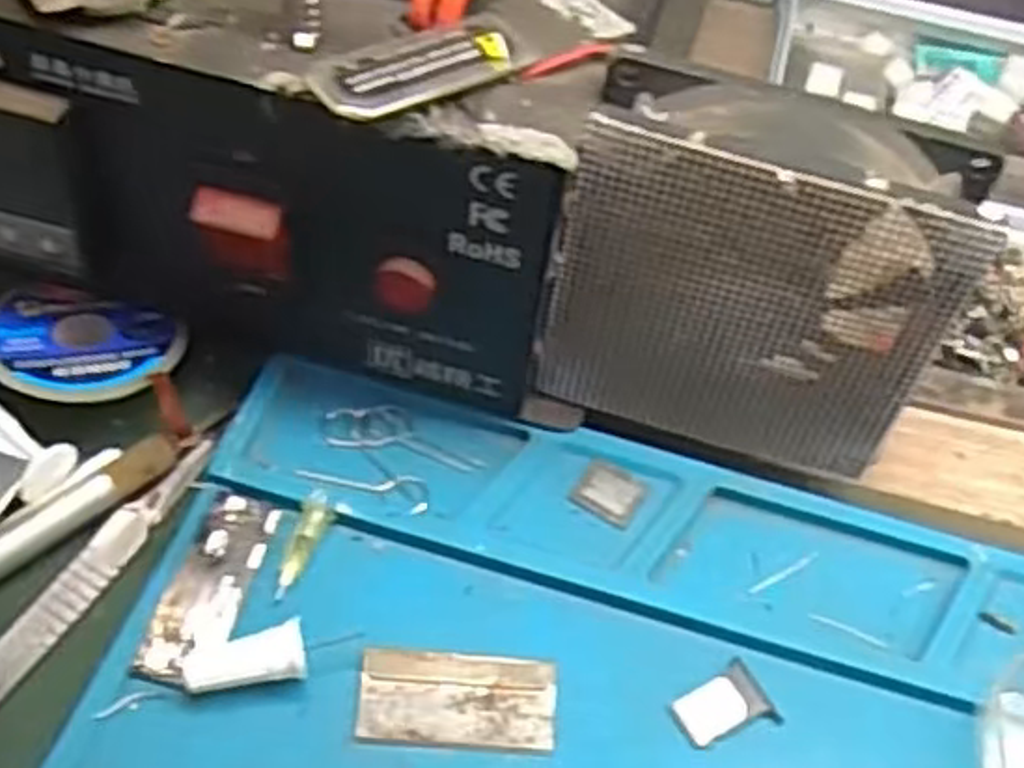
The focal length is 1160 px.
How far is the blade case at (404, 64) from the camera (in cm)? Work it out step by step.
Edge pixels: (317, 100), (512, 36)
True size: about 3.8 cm
Apparent size = sqrt((512 - 317)^2 + (100 - 36)^2) = 205 px
Distance = focal length * true size / apparent size = 1160 * 3.8 / 205 = 21.5 cm
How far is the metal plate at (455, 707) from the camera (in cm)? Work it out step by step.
Edge pixels: (358, 693), (556, 708)
True size: about 3.9 cm
Apparent size = sqrt((556 - 358)^2 + (708 - 693)^2) = 199 px
Distance = focal length * true size / apparent size = 1160 * 3.9 / 199 = 22.7 cm
